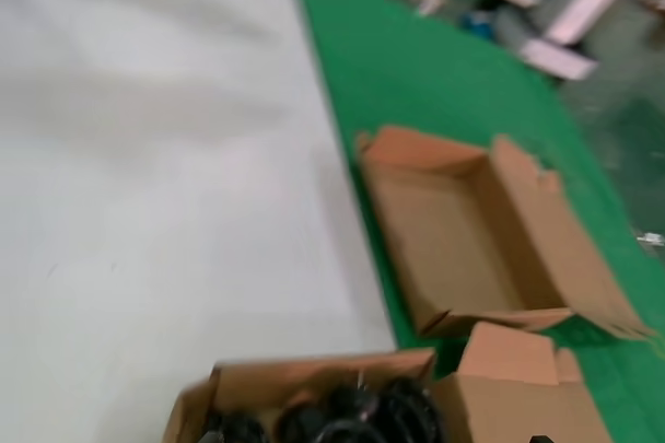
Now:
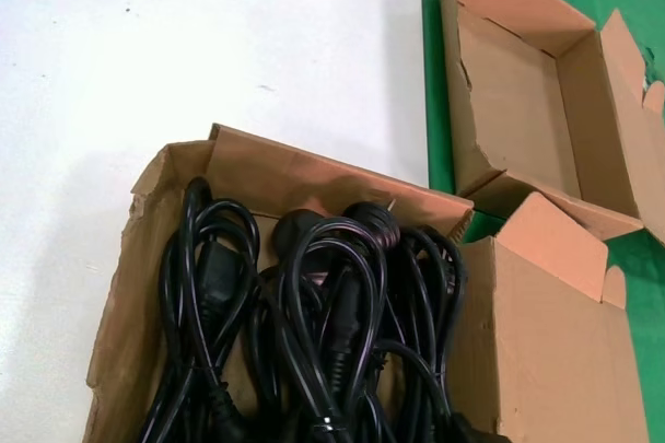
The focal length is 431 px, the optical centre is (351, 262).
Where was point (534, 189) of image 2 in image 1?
[478, 319]
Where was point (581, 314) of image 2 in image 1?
[546, 405]
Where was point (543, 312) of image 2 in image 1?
[513, 420]
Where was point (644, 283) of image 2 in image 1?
[592, 350]
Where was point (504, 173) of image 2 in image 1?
[450, 312]
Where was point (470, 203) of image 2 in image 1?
[431, 350]
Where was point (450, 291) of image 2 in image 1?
[433, 436]
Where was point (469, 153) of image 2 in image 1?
[417, 300]
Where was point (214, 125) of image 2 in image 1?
[216, 367]
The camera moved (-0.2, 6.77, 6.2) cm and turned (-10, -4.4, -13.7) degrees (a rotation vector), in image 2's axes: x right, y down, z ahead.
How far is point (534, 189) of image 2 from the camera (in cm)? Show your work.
Match in image 1: (478, 319)
Lens distortion: small
Without the rotation = (478, 319) rotated by (10, 4.4, 13.7) degrees = (504, 277)
Disparity in y = 277 - 189 = 88 px
Pixels from centre = 277 - 262 = 15 px
Depth = (focal length · move down - pixels from centre · move ahead) / disparity = (431 · 6.77 - 15 · 6.2) / 88 = (2917.87 - 93) / 88 = 2824.87 / 88 = 32.1 cm
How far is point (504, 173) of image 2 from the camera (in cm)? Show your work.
Match in image 1: (450, 312)
Lens distortion: small
Without the rotation = (450, 312) rotated by (10, 4.4, 13.7) degrees = (478, 264)
Disparity in y = 264 - 173 = 91 px
Pixels from centre = 264 - 262 = 2 px
Depth = (focal length · move down - pixels from centre · move ahead) / disparity = (431 · 6.77 - 2 · 6.2) / 91 = (2917.87 - 12.4) / 91 = 2905.47 / 91 = 31.9 cm
